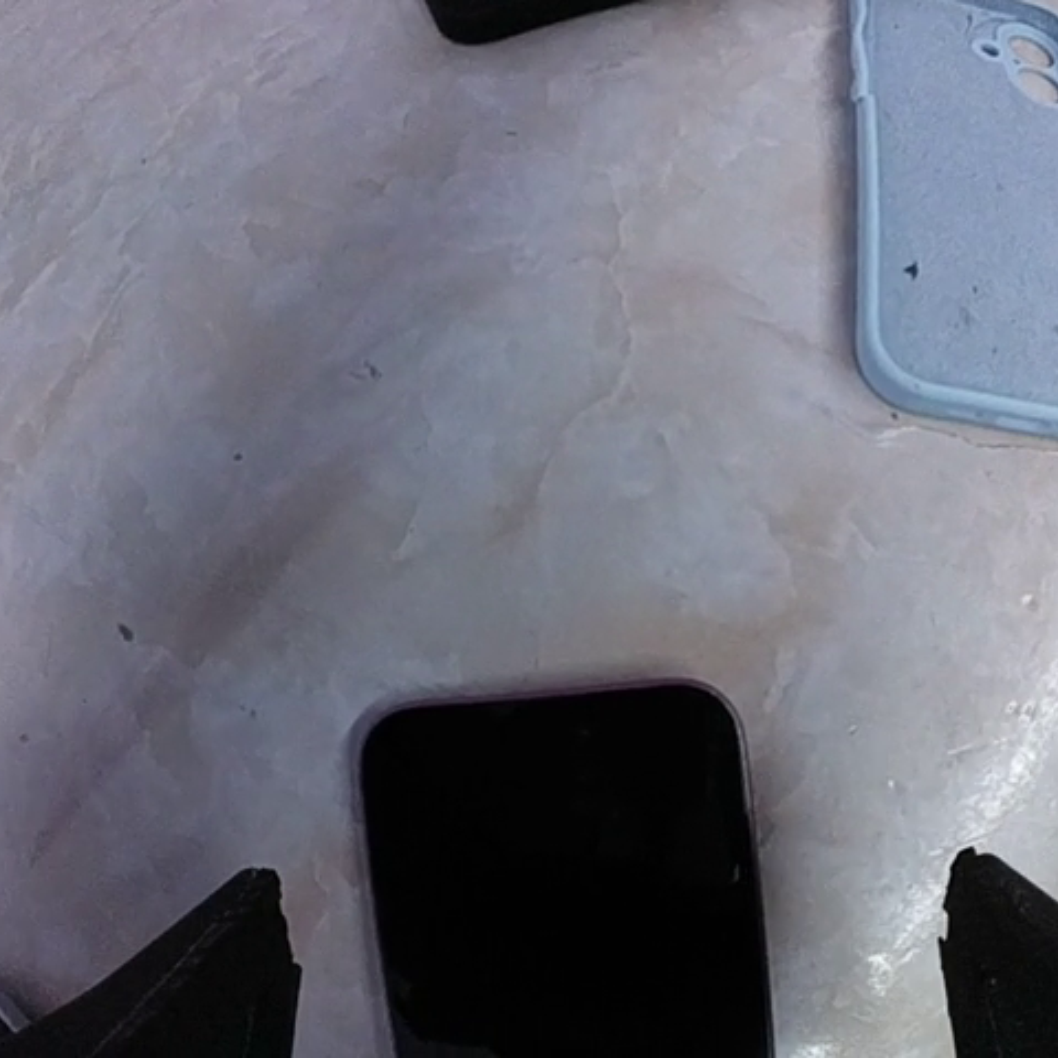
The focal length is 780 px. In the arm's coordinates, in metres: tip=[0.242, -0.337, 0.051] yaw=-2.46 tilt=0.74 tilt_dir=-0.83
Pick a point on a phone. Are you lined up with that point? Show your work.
Phone: at (567, 882)
Where the gripper would land if it went straight down: (626, 872)
Gap right in the picture ≈ -0.010 m
Gap up in the picture ≈ -0.002 m
Picture right, in the arm's axes = (cos(yaw), sin(yaw)) = (cos(-2.46), sin(-2.46)) = (-0.777, -0.630)
Picture up, in the arm's axes = (-sin(yaw), cos(yaw)) = (0.630, -0.777)
Move = gap right × picture right + gap up × picture up = -0.010 × (-0.777, -0.630) + (-0.002) × (0.630, -0.777) = (0.007, 0.008) m
New position = tip + move = (0.242, -0.337) + (0.007, 0.008) = (0.249, -0.329) m
Length of the move = √(0.007² + 0.008²) = 0.011 m
Lined up (within 0.02 m)? 0.011 < 0.02, so yes
